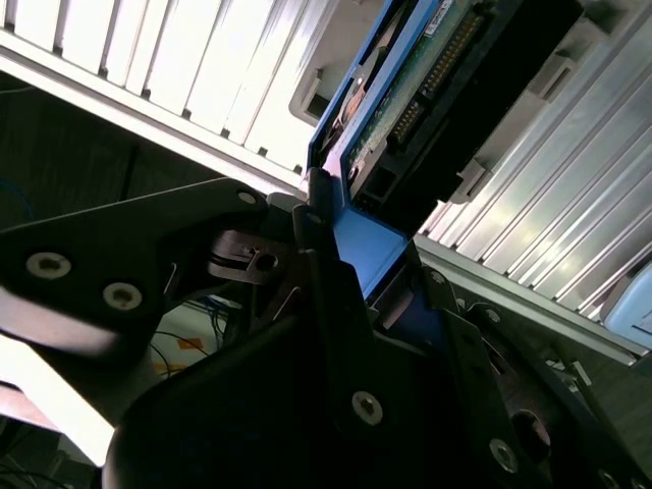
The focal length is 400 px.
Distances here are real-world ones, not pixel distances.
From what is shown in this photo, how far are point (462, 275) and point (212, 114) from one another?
332 mm

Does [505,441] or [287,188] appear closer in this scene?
[505,441]

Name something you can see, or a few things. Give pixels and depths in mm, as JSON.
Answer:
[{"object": "disk", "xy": [408, 97], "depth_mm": 120}]

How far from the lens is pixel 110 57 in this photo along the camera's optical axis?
361 millimetres

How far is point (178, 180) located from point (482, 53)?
134.0 centimetres

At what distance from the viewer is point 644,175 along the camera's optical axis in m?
0.41

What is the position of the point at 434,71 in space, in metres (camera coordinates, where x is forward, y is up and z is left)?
(0.111, 0.047, -0.030)

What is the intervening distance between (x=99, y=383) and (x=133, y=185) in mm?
1425

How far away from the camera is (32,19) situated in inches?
13.55

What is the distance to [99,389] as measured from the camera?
0.07 metres

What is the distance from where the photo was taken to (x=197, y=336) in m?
1.46

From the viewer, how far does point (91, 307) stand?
2.54 inches

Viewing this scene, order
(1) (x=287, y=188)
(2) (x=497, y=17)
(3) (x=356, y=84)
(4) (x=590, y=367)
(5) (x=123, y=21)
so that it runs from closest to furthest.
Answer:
(2) (x=497, y=17) → (3) (x=356, y=84) → (5) (x=123, y=21) → (1) (x=287, y=188) → (4) (x=590, y=367)

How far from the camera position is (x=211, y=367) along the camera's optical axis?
0.219 ft

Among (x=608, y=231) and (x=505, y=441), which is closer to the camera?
(x=505, y=441)

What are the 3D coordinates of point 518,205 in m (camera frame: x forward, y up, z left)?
(0.433, 0.040, -0.209)

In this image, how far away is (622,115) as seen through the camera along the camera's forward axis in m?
0.38

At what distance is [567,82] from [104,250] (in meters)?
0.42
